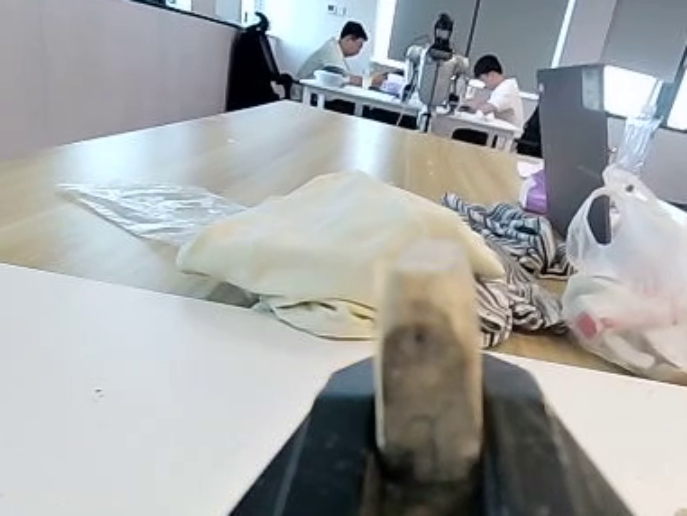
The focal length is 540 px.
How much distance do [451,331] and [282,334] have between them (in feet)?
0.83

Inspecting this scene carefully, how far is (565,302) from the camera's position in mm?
403

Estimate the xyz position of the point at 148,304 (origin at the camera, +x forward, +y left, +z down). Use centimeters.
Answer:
(31.9, 10.7, 2.7)

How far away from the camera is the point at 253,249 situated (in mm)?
346

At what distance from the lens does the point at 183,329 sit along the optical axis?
29.9cm

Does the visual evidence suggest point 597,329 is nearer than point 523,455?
No

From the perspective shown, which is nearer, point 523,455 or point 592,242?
point 523,455

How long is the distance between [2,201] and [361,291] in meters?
0.28

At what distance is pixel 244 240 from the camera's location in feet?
1.16

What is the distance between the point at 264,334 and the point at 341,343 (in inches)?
1.67

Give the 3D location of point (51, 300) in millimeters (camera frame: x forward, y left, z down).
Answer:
(307, 151, 24)

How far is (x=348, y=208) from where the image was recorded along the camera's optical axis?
14.54 inches

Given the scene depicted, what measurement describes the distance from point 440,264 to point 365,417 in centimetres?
2.3

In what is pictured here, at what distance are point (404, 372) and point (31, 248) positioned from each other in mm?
365

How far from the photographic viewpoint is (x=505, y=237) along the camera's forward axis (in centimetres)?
48.2

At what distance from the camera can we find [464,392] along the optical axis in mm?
60

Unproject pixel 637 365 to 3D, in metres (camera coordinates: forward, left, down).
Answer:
(0.329, -0.191, 0.069)

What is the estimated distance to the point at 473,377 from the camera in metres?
0.06

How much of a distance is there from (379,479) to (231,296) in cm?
29.2

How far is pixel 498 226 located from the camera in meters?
0.51
